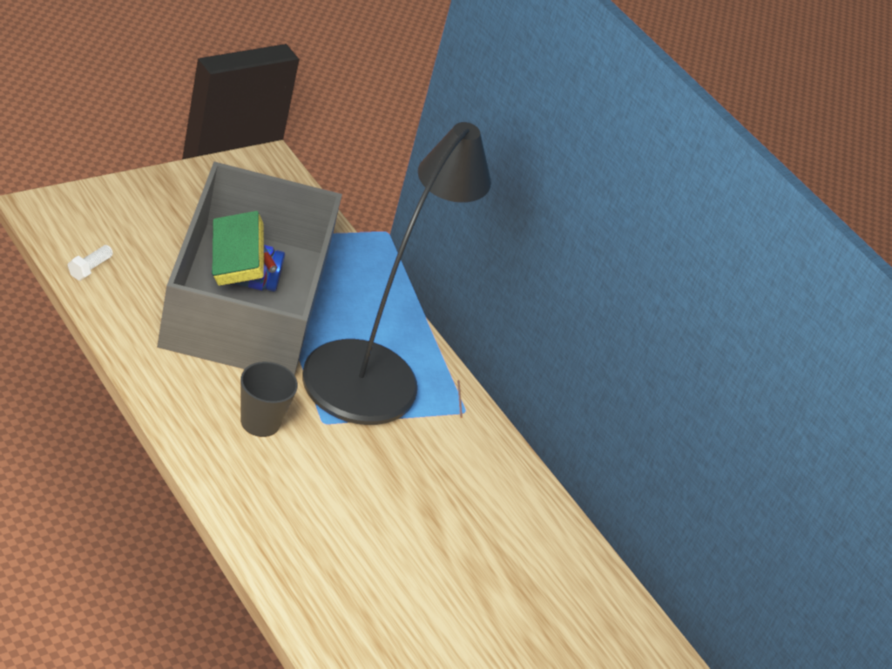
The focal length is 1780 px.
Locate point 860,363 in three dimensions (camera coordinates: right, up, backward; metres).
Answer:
(0.556, -0.039, -2.389)

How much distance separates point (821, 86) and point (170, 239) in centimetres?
287.9

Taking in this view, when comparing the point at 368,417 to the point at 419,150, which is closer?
the point at 368,417

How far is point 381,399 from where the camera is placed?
2541 mm

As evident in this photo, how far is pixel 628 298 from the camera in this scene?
109.11 inches

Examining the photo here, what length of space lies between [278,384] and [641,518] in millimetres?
720

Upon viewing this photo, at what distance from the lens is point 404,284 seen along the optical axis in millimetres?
2766

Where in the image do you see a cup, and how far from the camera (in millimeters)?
(266, 397), 2486 millimeters

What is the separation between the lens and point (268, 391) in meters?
2.480

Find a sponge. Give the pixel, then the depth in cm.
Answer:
(238, 247), 258.3 cm

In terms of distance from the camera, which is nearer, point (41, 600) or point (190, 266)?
point (190, 266)

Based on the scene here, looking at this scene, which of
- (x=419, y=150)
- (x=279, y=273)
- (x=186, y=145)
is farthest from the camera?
(x=186, y=145)

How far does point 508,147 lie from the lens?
9.659ft

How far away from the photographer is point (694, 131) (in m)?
2.555

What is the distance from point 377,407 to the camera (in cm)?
252.8

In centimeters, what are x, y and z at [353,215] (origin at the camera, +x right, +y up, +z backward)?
(-21.9, 28.1, -420.3)

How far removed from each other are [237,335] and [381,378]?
8.63 inches

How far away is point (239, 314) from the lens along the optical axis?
2483 millimetres

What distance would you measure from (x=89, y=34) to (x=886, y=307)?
2727 millimetres
